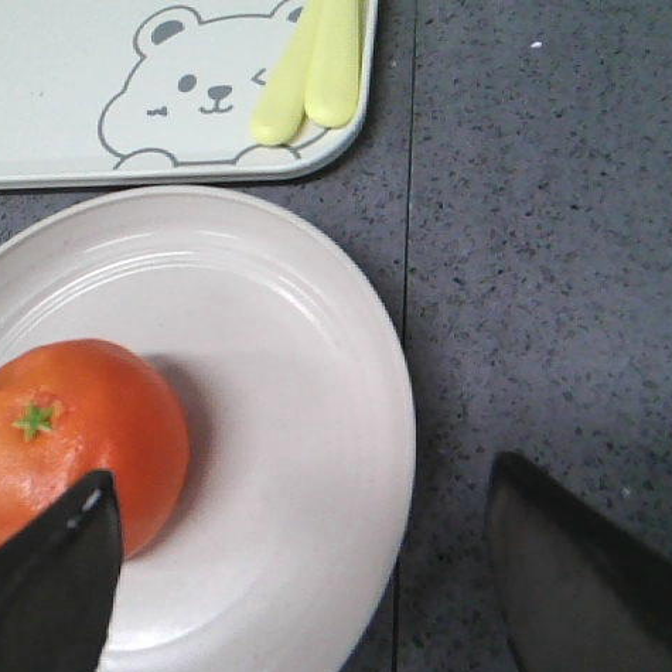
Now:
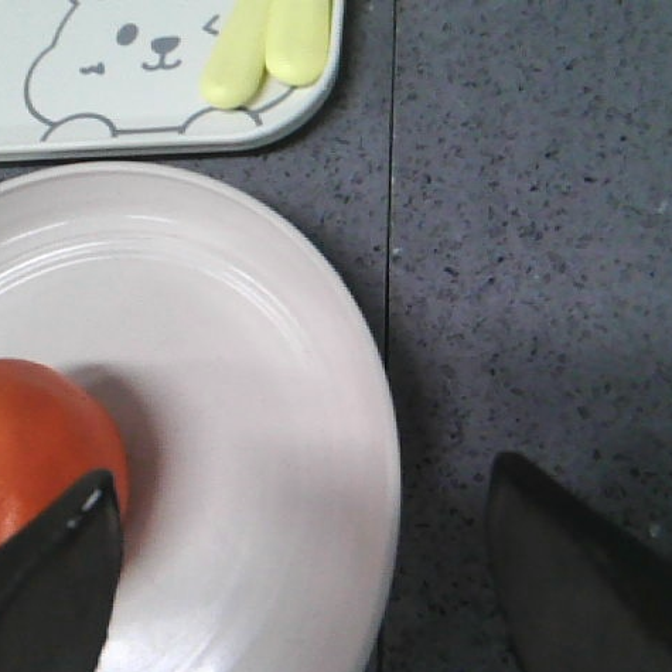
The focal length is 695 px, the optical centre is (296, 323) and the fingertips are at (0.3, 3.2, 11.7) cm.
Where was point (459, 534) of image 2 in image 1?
[463, 496]
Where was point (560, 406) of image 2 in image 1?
[549, 392]
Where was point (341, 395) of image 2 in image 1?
[367, 377]
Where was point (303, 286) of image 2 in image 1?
[337, 287]
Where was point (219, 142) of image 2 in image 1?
[264, 172]
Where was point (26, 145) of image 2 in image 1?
[100, 173]
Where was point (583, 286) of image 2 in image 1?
[569, 294]
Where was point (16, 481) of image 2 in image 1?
[109, 430]
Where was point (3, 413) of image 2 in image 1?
[99, 378]
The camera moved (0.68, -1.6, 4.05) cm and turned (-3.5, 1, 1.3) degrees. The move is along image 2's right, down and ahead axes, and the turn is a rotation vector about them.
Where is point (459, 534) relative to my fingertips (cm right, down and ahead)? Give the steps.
Match in image 1: (463, 496)
Lens distortion: small
Corrected for the turn = (463, 496) rotated by (3.5, -1, -1.3) degrees = (451, 447)
Disparity in y = 447 − 534 = -87 px
Pixels from centre = 447 − 323 = 124 px
Depth = (focal length × move down − pixels from centre × move ahead) / disparity = (695 × (-1.6) − 124 × 4.05) / (-87) = (-1112 − 502.2) / (-87) = -1614.2 / (-87) = 18.6 cm
Right of the camera = (x − centre x) × depth / focal length = (459 − 296) × 18.6 / 695 = 4.4 cm
Down from the camera = (y − centre y) × depth / focal length = (534 − 323) × 18.6 / 695 = 5.6 cm
From the fingertips = (right, down, depth) − fingertips = (4.4, 5.6, 18.6) − (0.3, 3.2, 11.7) = (4.1, 2.4, 6.9) cm
Between the fingers? no
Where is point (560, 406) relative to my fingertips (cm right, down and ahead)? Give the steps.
Match in image 1: (549, 392)
Lens distortion: small
Corrected for the turn = (549, 392) rotated by (3.5, -1, -1.3) degrees = (535, 343)
Disparity in y = 343 − 406 = -63 px
Pixels from centre = 343 − 323 = 20 px
Depth = (focal length × move down − pixels from centre × move ahead) / disparity = (695 × (-1.6) − 20 × 4.05) / (-63) = (-1112 − 81) / (-63) = -1193 / (-63) = 18.9 cm
Right of the camera = (x − centre x) × depth / focal length = (560 − 296) × 18.9 / 695 = 7.2 cm
Down from the camera = (y − centre y) × depth / focal length = (406 − 323) × 18.9 / 695 = 2.3 cm
From the fingertips = (right, down, depth) − fingertips = (7.2, 2.3, 18.9) − (0.3, 3.2, 11.7) = (6.9, -0.9, 7.2) cm
Between the fingers? no
